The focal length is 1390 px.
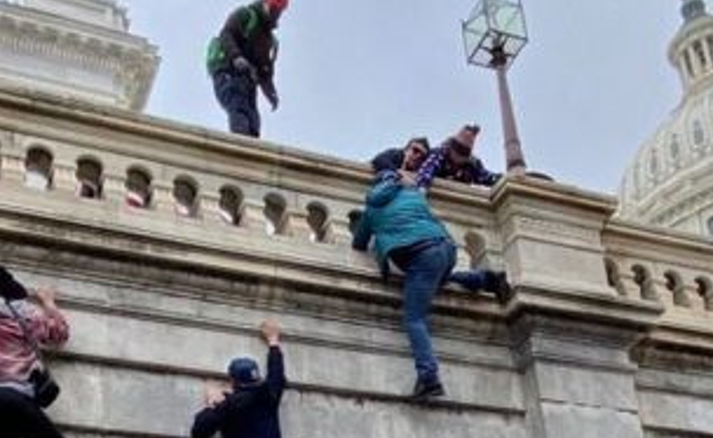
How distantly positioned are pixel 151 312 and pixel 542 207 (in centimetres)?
389

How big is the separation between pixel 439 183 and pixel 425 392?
2.19 meters

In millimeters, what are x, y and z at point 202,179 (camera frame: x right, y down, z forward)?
(-1262, -327, 11424)

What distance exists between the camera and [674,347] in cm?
1264

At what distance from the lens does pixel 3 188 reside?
10411 millimetres

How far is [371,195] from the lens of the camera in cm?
1169

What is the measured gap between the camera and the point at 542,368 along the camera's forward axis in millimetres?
11574

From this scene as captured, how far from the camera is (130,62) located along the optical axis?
121 feet

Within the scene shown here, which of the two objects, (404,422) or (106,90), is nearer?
(404,422)

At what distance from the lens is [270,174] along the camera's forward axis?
38.5 feet

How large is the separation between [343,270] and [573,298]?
2067 millimetres

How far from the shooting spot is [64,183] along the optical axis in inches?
423

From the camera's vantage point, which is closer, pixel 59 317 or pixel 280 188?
pixel 59 317

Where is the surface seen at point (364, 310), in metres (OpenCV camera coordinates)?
(0.07, 0.74, 11.31)

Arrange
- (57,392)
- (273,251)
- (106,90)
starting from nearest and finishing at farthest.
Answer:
(57,392) → (273,251) → (106,90)

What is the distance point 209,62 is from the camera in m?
14.5

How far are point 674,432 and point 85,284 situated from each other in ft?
17.5

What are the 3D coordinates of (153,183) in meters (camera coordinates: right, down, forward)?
(-1.63, -0.28, 11.17)

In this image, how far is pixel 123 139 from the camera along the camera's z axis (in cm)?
1122

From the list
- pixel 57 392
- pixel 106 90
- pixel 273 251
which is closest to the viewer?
pixel 57 392

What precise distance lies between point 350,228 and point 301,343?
136 centimetres

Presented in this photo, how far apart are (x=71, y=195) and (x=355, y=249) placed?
2.43 meters

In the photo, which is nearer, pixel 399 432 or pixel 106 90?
pixel 399 432
